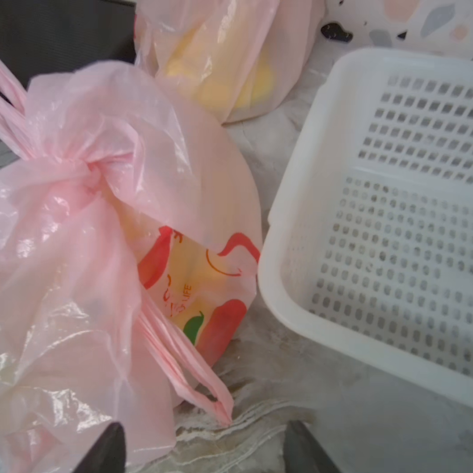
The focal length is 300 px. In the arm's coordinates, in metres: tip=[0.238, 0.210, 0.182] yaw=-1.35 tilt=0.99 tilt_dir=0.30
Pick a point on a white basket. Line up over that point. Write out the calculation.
White basket: pixel (452, 259)
Spot straight below the gripper: (232, 447)
Gap right in the image ≈ 0.211 m
Gap up in the image ≈ 0.144 m
Image right, in the arm's axes = (cos(yaw), sin(yaw)) = (cos(-1.35), sin(-1.35)) = (0.219, -0.976)
Image up, in the arm's axes = (-sin(yaw), cos(yaw)) = (0.976, 0.219)
Move = gap right · image right + gap up · image up = 0.211 · (0.219, -0.976) + 0.144 · (0.976, 0.219) = (0.187, -0.174) m
New position = tip + move = (0.238, 0.210) + (0.187, -0.174) = (0.425, 0.036) m
Length of the move = √(0.187² + (-0.174)²) = 0.255 m
Lined up already (within 0.02 m)? 0.255 ≥ 0.02, so no
